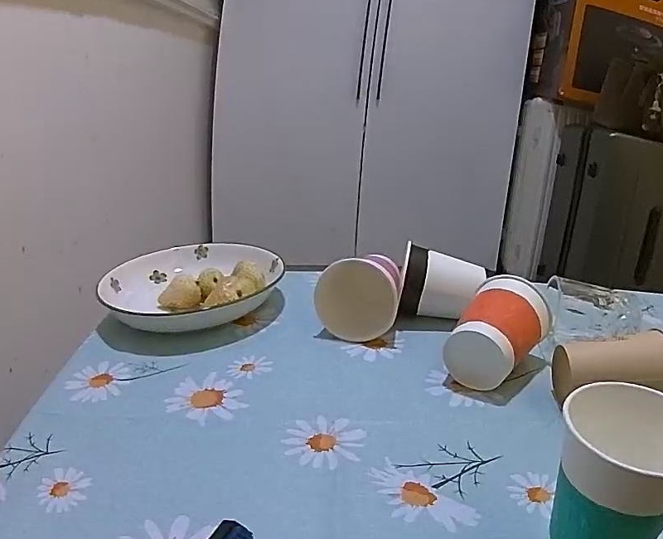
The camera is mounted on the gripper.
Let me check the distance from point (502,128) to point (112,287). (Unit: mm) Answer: approximately 1420mm
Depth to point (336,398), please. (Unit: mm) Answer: approximately 373mm
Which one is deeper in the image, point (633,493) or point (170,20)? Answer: point (170,20)
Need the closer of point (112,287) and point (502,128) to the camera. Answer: point (112,287)
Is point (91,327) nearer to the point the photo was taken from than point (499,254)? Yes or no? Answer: yes
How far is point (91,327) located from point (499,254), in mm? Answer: approximately 1352mm
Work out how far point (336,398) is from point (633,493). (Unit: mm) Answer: approximately 239mm
